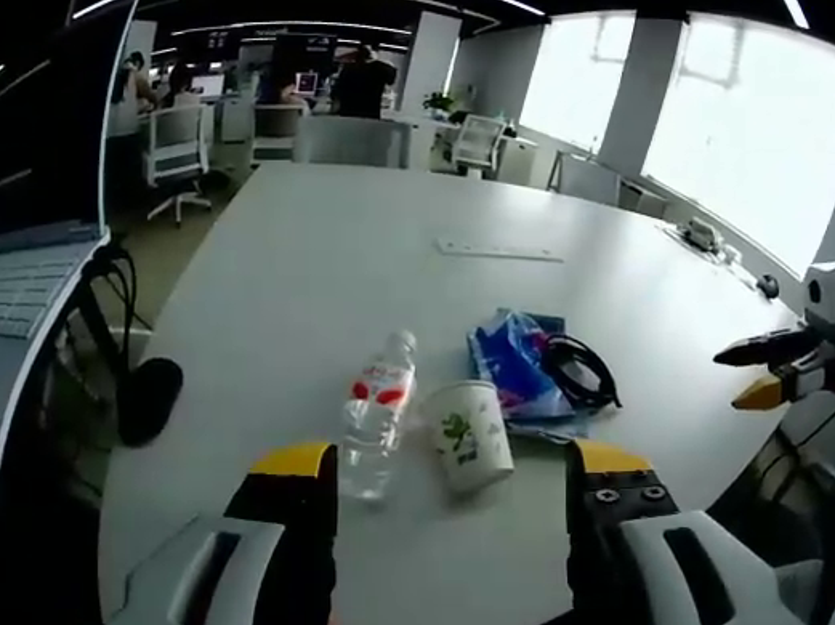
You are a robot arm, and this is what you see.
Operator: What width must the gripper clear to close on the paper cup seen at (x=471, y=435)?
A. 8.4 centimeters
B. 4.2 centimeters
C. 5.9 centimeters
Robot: C
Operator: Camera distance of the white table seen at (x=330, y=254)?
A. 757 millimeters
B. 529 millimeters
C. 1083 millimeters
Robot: B
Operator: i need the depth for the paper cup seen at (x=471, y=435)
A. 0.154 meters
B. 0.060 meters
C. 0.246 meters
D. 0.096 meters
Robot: C
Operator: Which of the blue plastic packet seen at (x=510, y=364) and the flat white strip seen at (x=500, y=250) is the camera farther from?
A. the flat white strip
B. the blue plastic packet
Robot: A
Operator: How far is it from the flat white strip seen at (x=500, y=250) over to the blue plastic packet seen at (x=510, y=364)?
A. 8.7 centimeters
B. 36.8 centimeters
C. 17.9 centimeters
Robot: B
